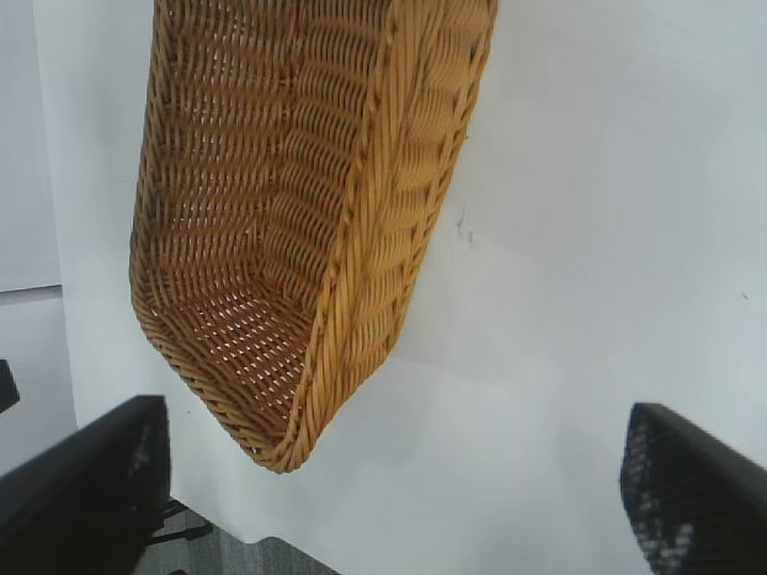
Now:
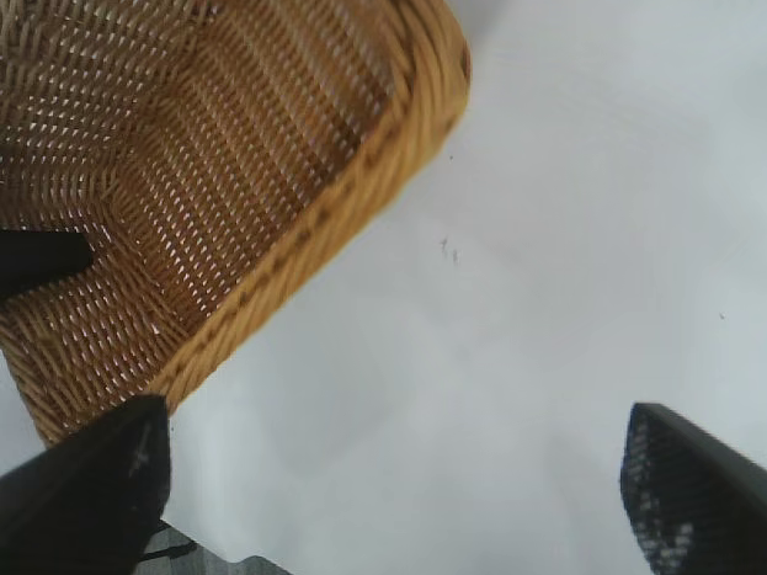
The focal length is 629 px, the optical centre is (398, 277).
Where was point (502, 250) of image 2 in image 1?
[521, 233]
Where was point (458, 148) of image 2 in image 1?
[476, 129]
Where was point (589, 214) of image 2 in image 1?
[609, 196]
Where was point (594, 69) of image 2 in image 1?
[616, 47]
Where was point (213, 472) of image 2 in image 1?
[229, 454]
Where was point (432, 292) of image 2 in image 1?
[449, 276]
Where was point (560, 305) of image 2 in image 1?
[579, 289]
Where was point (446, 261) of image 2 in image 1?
[463, 244]
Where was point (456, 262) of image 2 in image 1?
[473, 246]
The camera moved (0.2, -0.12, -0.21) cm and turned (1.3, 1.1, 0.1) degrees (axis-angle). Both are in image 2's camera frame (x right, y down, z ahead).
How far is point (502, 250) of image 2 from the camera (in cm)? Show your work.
Match in image 1: (521, 233)
Lens distortion: small
With the camera's turn undone = (521, 233) rotated by (-1.3, -1.1, -0.1) degrees = (508, 247)
Disparity in x = 508 − 502 = 6 px, too small to triangulate
Depth ≈ 28.9 cm
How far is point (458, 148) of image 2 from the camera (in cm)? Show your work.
Match in image 1: (476, 129)
Lens distortion: small
With the camera's turn undone = (476, 129) rotated by (-1.3, -1.1, -0.1) degrees = (463, 144)
Disparity in x = 463 − 458 = 5 px, too small to triangulate
Depth ≈ 30.0 cm
